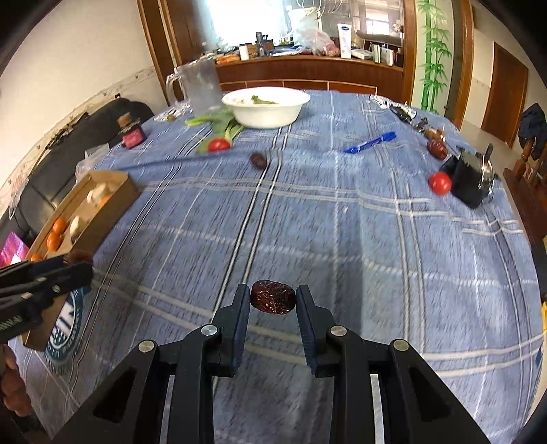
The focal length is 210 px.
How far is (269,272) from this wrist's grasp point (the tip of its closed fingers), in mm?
41

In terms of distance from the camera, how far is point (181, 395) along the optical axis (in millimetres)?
44

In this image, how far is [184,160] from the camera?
291mm

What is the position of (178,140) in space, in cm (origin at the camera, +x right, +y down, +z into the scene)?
(-18.5, -19.2, 36.3)

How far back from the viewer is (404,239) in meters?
0.168

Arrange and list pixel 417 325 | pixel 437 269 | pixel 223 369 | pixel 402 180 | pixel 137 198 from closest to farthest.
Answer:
pixel 223 369, pixel 417 325, pixel 437 269, pixel 402 180, pixel 137 198

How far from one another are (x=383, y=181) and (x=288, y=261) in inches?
5.95

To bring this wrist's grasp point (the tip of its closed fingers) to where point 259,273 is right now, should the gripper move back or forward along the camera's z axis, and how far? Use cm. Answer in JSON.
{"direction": "forward", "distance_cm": 4.1}

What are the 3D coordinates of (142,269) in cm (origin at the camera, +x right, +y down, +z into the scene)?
(-13.0, 3.5, 18.4)

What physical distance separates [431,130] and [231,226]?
387 millimetres

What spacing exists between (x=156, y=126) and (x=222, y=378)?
597 millimetres

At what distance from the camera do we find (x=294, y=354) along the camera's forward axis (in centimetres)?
12.7

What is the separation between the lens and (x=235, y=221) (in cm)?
20.8

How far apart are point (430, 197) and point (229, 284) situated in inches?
9.44

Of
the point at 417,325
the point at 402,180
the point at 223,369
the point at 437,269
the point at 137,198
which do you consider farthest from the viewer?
the point at 137,198

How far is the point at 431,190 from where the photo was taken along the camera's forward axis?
0.650 ft

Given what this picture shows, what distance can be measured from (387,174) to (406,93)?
716 mm

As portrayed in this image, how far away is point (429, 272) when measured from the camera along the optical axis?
0.144 meters

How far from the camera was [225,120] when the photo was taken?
33.9 cm

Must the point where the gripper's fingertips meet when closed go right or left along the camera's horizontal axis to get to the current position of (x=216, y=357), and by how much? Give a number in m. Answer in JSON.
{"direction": "left", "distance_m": 0.021}

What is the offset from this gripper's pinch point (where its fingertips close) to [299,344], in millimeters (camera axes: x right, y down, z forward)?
(19, 39, 2)

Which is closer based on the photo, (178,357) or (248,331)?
(178,357)

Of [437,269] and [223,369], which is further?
[437,269]

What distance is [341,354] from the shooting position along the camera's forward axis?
0.066 metres

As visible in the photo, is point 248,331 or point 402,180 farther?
point 402,180

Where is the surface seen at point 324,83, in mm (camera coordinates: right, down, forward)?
(223, -628, 675)

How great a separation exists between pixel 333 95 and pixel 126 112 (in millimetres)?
1270
